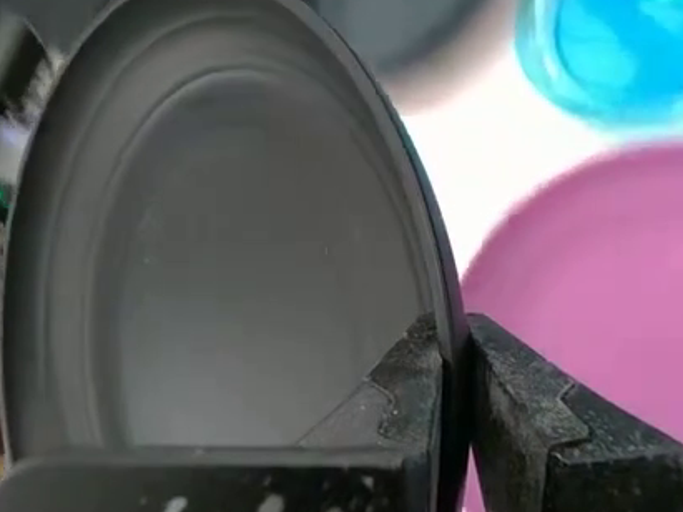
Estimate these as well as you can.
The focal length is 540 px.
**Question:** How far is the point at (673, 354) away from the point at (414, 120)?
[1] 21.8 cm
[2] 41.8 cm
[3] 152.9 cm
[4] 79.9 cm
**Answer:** 1

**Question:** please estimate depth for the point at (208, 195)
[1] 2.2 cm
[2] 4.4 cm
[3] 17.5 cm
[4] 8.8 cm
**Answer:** 3

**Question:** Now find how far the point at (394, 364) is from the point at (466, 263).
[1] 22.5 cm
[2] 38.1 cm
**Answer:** 1

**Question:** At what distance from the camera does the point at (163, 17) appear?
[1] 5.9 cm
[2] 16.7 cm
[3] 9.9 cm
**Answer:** 2

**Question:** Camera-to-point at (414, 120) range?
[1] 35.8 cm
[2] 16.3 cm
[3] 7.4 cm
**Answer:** 1

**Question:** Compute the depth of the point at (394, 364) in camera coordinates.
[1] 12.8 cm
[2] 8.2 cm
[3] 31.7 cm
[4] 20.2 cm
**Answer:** 2

